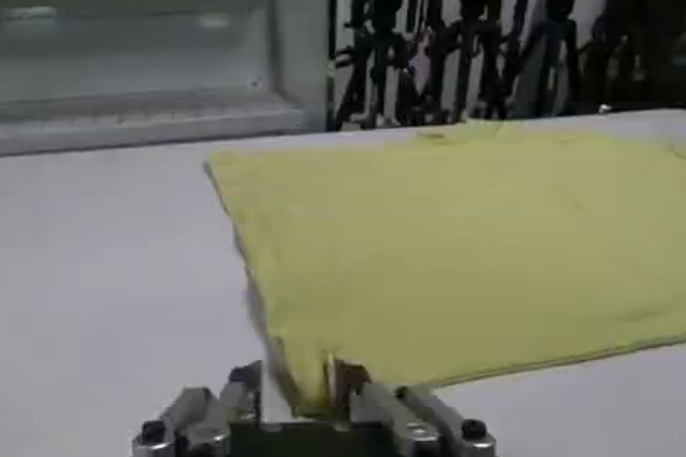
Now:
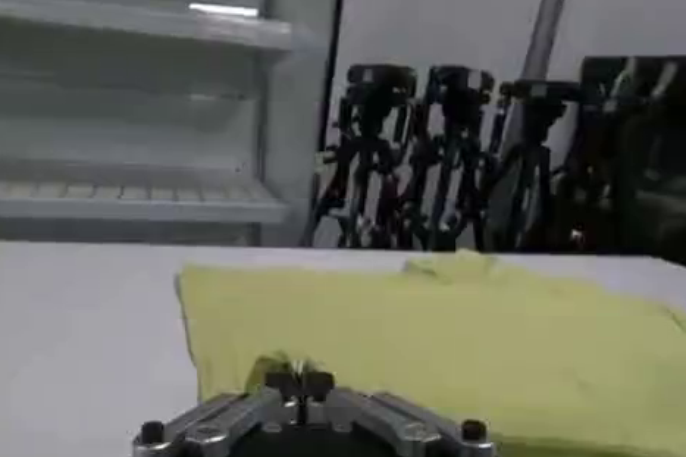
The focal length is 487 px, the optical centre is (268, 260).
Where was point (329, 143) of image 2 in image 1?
[342, 46]
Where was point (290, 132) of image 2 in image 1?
[301, 37]
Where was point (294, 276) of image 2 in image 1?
[309, 155]
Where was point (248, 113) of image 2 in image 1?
[260, 25]
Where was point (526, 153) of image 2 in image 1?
[550, 30]
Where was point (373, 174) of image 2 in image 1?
[390, 70]
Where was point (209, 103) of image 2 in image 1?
[220, 20]
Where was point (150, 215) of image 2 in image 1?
[177, 135]
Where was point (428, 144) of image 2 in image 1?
[444, 32]
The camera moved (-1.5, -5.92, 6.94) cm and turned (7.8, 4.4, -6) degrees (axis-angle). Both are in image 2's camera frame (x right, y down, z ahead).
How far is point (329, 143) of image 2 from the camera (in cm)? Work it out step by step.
Same point in image 1: (342, 46)
Lens distortion: small
Corrected for the turn = (342, 46) rotated by (-7.8, -4.4, 6) degrees = (319, 129)
Disparity in y = 129 − 143 = -14 px
Pixels from centre = 129 − 260 = -131 px
Depth = (focal length × move down − pixels from centre × move ahead) / disparity = (487 × (-5.92) − (-131) × 6.94) / (-14) = (-2883.04 − (-909.14)) / (-14) = -1973.9 / (-14) = 141.0 cm
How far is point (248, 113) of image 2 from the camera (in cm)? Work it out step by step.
Same point in image 1: (260, 25)
Lens distortion: small
Corrected for the turn = (260, 25) rotated by (-7.8, -4.4, 6) degrees = (244, 100)
Disparity in y = 100 − 113 = -13 px
Pixels from centre = 100 − 260 = -160 px
Depth = (focal length × move down − pixels from centre × move ahead) / disparity = (487 × (-5.92) − (-160) × 6.94) / (-13) = (-2883.04 − (-1110.4)) / (-13) = -1772.64 / (-13) = 136.4 cm
